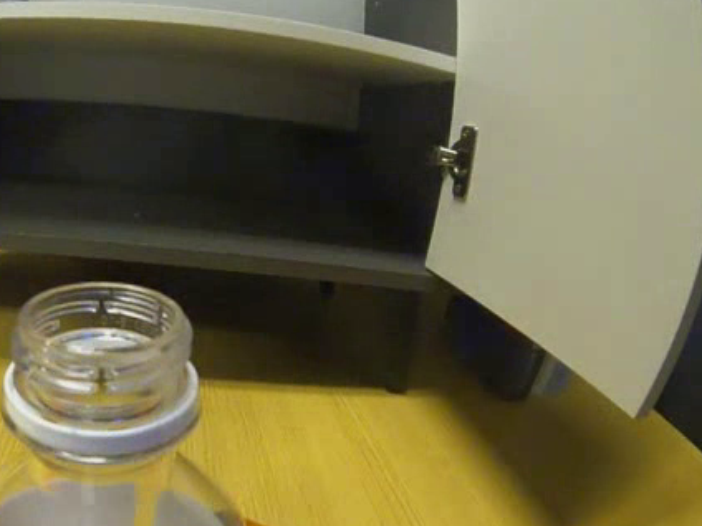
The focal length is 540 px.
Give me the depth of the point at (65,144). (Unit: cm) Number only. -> 50.8
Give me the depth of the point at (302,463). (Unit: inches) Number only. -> 13.4
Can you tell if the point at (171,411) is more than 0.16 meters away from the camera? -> No
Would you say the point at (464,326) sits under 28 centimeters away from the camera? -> No
